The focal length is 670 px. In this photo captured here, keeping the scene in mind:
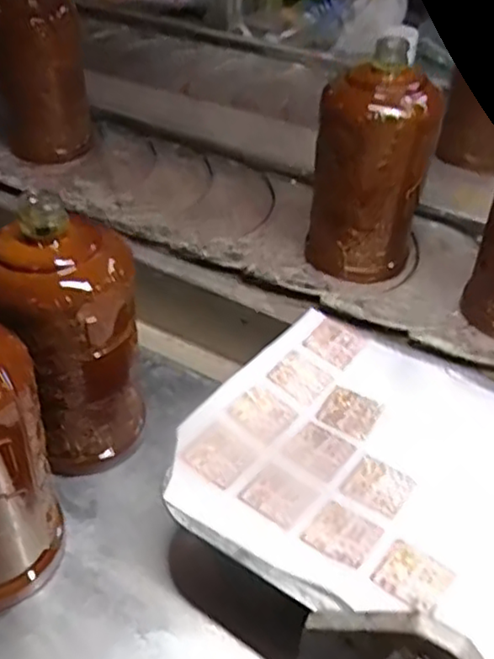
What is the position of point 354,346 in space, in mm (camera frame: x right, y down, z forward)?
(76, 12, 474)

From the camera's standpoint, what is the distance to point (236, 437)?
402 mm

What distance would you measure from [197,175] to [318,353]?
1.087 feet

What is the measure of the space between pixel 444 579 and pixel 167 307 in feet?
1.086

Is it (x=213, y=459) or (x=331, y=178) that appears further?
(x=331, y=178)

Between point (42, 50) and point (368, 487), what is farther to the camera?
point (42, 50)

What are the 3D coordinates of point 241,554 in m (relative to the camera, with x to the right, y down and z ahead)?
(-0.002, 0.115, 0.333)

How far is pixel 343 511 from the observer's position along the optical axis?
0.368m

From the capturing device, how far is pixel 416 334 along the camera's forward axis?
52.4 cm

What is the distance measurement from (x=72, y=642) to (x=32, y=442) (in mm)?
116

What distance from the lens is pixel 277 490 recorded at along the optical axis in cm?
37.6

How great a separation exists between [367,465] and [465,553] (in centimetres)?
7.5

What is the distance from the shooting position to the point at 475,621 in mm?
321

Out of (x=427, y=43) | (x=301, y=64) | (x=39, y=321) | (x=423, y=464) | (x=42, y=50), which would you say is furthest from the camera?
(x=427, y=43)

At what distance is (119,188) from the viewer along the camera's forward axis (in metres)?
0.694

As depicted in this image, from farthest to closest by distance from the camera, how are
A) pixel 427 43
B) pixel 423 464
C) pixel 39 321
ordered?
1. pixel 427 43
2. pixel 423 464
3. pixel 39 321

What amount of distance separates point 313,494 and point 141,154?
0.503 meters

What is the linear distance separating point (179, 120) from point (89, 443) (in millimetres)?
516

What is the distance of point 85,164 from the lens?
0.765 meters

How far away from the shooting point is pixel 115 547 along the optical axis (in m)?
0.398

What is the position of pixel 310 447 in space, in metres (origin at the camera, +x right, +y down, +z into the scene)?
(0.039, 0.072, 0.405)

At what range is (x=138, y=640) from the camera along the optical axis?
354mm
